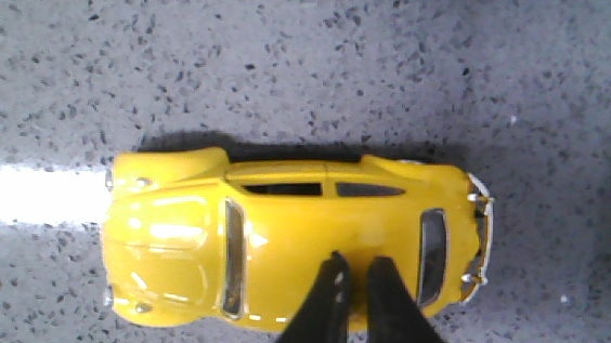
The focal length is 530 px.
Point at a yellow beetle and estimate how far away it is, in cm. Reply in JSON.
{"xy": [208, 235], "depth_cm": 12.6}
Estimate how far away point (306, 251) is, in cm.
12.4
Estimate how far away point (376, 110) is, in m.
0.162
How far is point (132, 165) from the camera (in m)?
0.131
